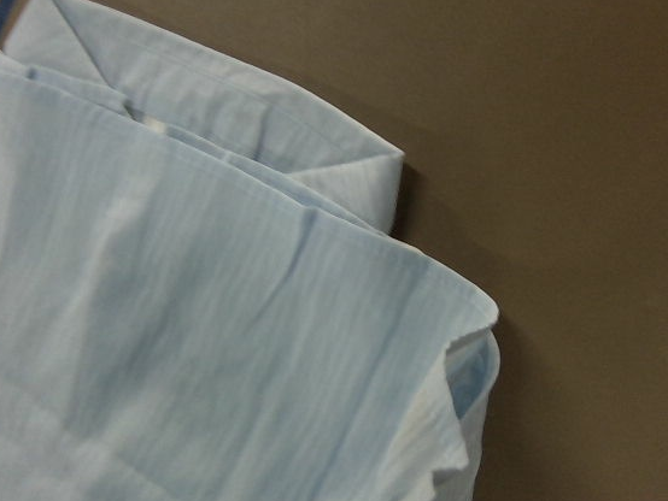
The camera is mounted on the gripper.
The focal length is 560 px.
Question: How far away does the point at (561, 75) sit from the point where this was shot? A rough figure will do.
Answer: The camera is 9 inches from the point at (561, 75).

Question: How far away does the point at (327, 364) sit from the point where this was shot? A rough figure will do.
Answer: The camera is 10 inches from the point at (327, 364).

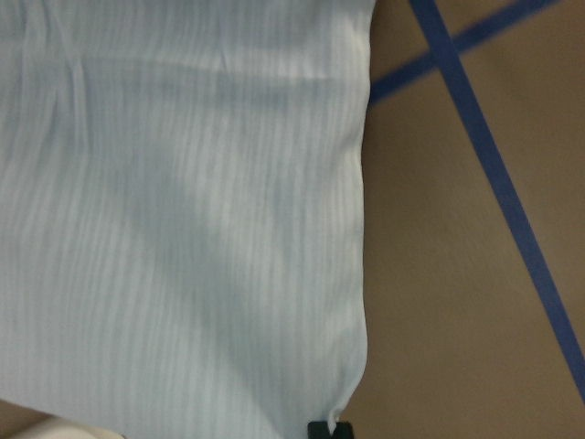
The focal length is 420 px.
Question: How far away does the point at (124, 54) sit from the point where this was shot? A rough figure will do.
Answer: The camera is 7 inches from the point at (124, 54).

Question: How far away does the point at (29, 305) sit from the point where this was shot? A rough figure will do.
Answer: The camera is 8 inches from the point at (29, 305).

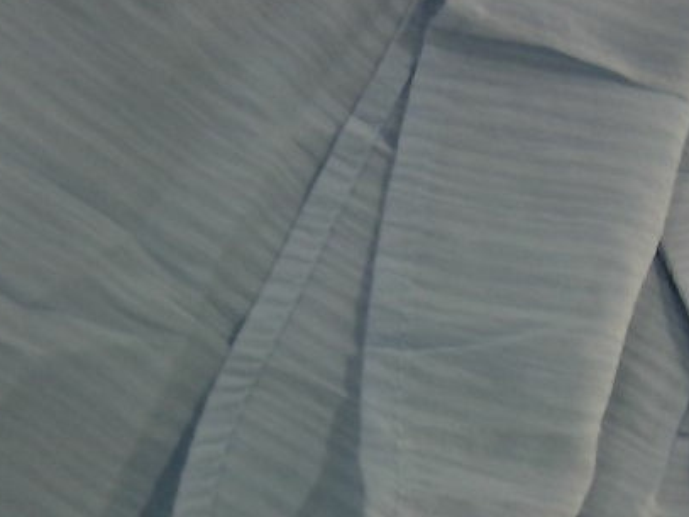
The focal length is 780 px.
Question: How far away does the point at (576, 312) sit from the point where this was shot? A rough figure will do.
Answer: The camera is 8 inches from the point at (576, 312).

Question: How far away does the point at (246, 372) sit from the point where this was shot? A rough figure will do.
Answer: The camera is 7 inches from the point at (246, 372).

